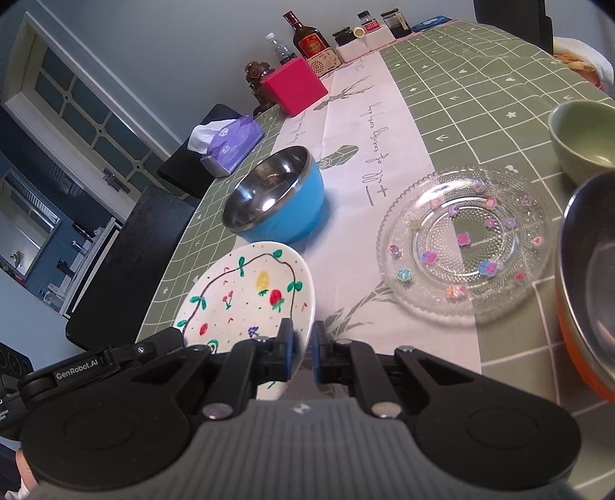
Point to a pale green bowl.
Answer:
(580, 142)

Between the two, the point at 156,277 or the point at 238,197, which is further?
the point at 156,277

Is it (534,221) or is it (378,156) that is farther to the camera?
(378,156)

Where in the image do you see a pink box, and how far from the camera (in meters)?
(296,87), 0.618 meters

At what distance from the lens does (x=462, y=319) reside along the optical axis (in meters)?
0.173

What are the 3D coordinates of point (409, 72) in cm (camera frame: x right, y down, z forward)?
(21.5, -37.8, 46.5)

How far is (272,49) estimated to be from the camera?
32.57 inches

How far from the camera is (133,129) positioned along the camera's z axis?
3.746 feet

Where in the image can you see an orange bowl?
(584,292)

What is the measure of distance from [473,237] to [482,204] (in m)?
0.036

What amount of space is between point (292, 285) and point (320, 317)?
0.084 m

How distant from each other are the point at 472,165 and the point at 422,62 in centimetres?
39.8

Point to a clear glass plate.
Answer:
(465,246)

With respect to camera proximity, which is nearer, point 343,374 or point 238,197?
point 343,374

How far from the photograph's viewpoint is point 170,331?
0.208m

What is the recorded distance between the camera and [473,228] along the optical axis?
0.680ft

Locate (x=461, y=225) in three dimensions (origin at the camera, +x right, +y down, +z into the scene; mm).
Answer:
(134, -28, 216)

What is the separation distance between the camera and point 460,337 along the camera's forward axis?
0.546 ft

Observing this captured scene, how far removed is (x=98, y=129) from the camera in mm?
1302

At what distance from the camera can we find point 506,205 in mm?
196

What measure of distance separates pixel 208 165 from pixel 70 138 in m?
1.654

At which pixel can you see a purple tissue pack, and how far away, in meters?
[235, 146], 0.647 meters
